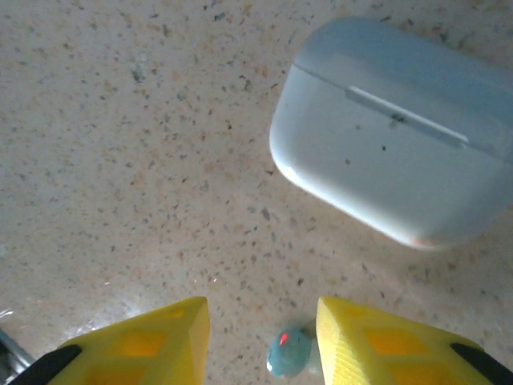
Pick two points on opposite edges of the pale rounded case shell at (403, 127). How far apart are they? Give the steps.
Actual size ≈ 4.3 cm
Opposite edges: (366, 224), (436, 45)
Size in the image = √((436 − 366)² + (224 − 45)²) = 192 px
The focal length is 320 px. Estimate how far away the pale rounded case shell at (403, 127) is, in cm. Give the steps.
Distance from the camera = focal length × actual size / size in the image = 320 × 4.3 / 192 = 7.2 cm
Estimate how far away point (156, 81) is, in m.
0.12
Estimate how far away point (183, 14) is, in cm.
10.3
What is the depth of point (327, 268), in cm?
11.2
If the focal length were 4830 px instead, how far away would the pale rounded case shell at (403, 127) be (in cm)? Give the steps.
Distance from the camera = focal length × actual size / size in the image = 4830 × 4.3 / 192 = 108.2 cm
